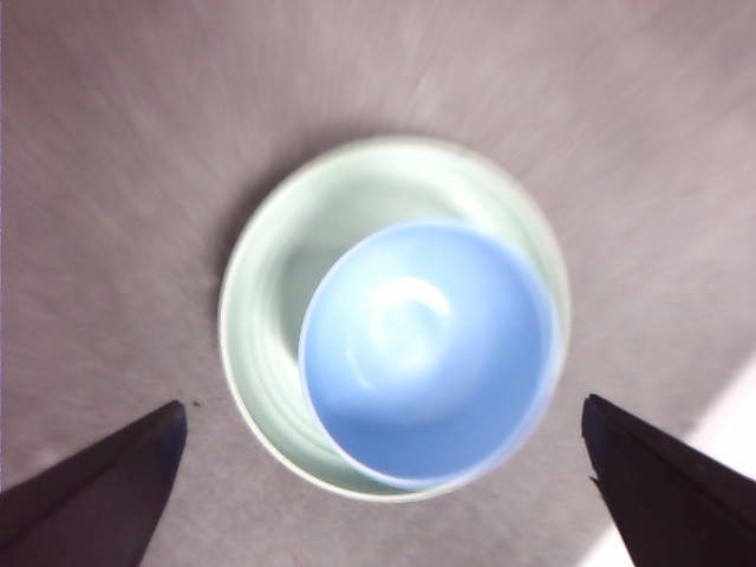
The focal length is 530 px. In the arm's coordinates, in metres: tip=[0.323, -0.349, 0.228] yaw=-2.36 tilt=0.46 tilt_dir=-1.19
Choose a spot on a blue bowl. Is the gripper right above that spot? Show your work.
Blue bowl: pixel (429, 341)
Where the gripper would land: (330, 357)
Offset right in the picture ≈ 0.063 m
Offset up in the picture ≈ 0.007 m
Picture right, in the arm's axes = (cos(yaw), sin(yaw)) = (cos(-2.36), sin(-2.36)) = (-0.710, -0.704)
Picture up, in the arm's axes = (-sin(yaw), cos(yaw)) = (0.704, -0.710)
Move = offset right × picture right + offset up × picture up = 0.063 × (-0.710, -0.704) + 0.007 × (0.704, -0.710) = (-0.040, -0.049) m
Target = tip + move = (0.323, -0.349) + (-0.040, -0.049) = (0.283, -0.398) m
Length of the move = √((-0.040)² + (-0.049)²) = 0.063 m
Lined up (within 0.02 m)? 0.063 ≥ 0.02, so no
